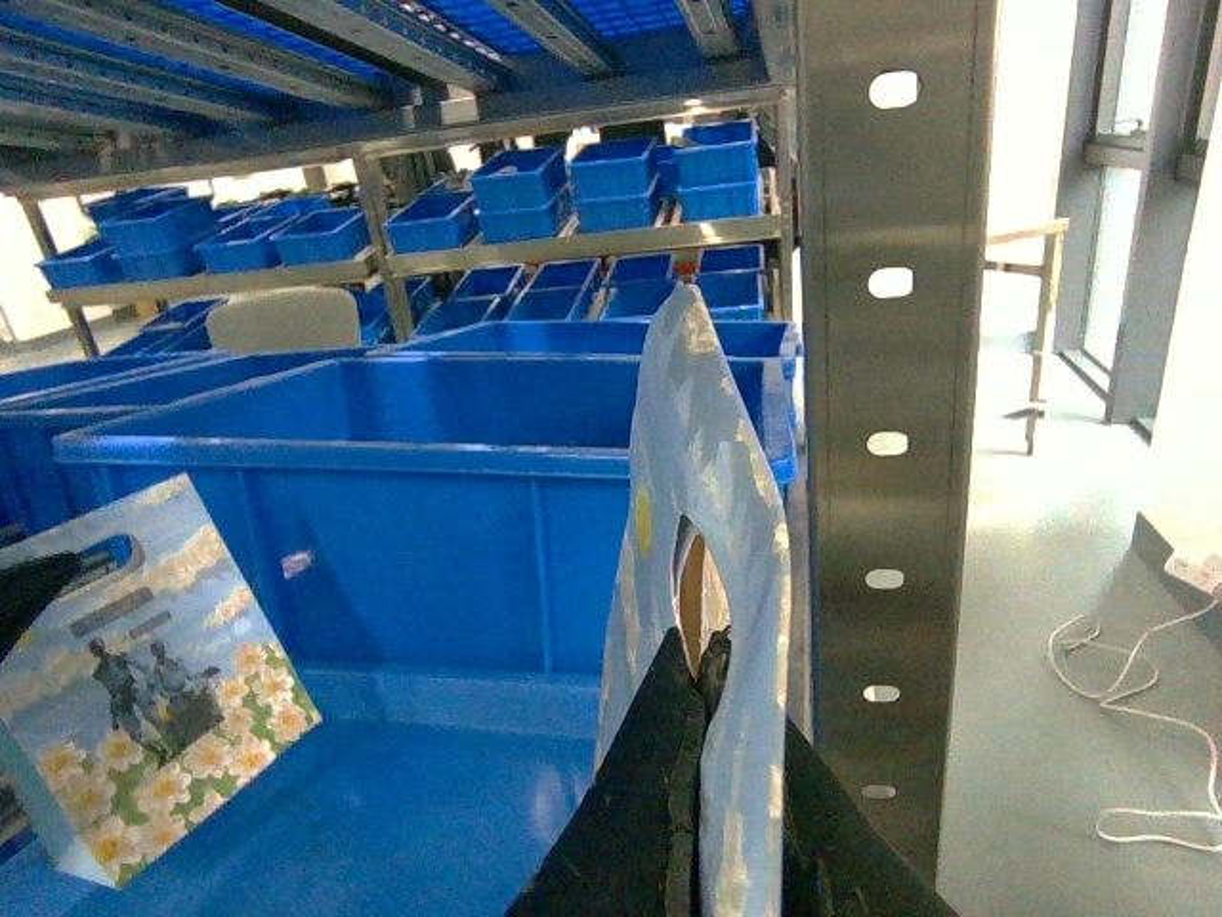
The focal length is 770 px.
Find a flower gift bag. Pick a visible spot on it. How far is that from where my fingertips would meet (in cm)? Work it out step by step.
Where the fingertips would meet: at (693, 648), depth ≈ 10.1 cm
Flower gift bag: at (149, 692), depth ≈ 36.6 cm
Ahead = object depth − fingertip depth = 36.6 − 10.1 = 26.5 cm
Right of the fingertips ≈ -23.8 cm
Down from the fingertips ≈ 8.2 cm
Distance = √(ahead² + right² + down²) = √(26.5² + (-23.8)² + 8.2²) = 36.6 cm
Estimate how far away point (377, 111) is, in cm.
93.5
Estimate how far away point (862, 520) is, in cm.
27.2
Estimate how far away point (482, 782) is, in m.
0.432
